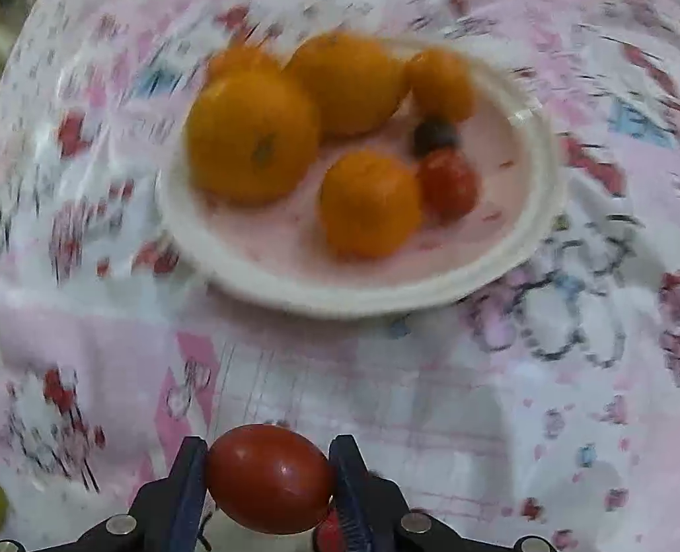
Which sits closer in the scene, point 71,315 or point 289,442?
point 289,442

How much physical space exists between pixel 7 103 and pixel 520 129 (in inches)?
17.39

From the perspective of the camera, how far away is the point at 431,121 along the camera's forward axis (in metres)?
0.201

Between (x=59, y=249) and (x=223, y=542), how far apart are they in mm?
180

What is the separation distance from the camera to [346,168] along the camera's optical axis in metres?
0.160

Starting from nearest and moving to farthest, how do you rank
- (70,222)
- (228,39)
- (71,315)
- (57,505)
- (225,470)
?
1. (225,470)
2. (57,505)
3. (71,315)
4. (70,222)
5. (228,39)

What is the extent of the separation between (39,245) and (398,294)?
0.666ft

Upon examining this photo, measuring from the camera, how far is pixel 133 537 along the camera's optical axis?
0.193ft

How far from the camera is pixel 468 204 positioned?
0.171 meters

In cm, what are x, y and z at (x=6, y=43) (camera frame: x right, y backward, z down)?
(-195.1, -162.1, -164.2)

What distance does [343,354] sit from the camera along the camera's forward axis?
15.8 centimetres

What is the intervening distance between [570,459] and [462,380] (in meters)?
0.053

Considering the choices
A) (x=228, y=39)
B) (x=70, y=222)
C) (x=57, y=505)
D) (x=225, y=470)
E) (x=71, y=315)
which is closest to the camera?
(x=225, y=470)

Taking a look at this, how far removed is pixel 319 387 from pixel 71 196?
0.189 m

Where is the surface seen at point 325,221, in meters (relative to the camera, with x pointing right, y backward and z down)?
(-0.006, -0.167, -0.022)

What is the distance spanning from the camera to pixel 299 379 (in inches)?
6.18

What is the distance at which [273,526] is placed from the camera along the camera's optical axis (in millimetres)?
96

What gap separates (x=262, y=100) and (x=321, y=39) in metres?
0.058

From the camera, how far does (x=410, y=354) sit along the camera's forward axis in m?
0.153

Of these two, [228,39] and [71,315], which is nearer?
[71,315]

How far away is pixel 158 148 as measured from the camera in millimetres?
214

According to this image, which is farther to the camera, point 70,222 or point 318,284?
point 70,222

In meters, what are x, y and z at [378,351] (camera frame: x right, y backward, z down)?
(0.015, -0.156, 0.029)
